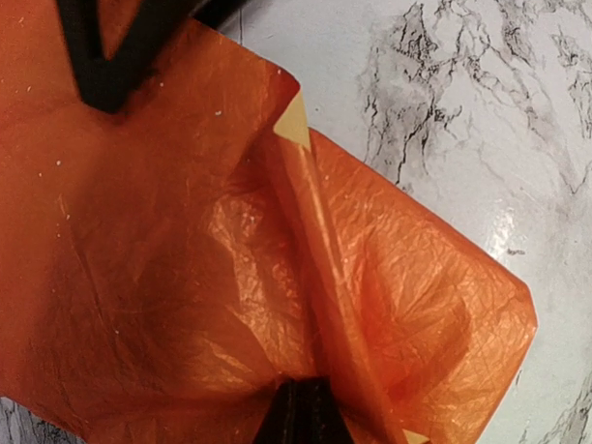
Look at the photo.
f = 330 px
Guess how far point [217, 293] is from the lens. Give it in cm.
9 cm
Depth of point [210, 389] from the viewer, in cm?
9 cm
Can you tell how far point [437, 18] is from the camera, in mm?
123 mm
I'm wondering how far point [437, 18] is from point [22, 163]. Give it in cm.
20 cm
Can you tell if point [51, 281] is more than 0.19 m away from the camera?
No
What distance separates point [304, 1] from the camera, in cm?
13 cm
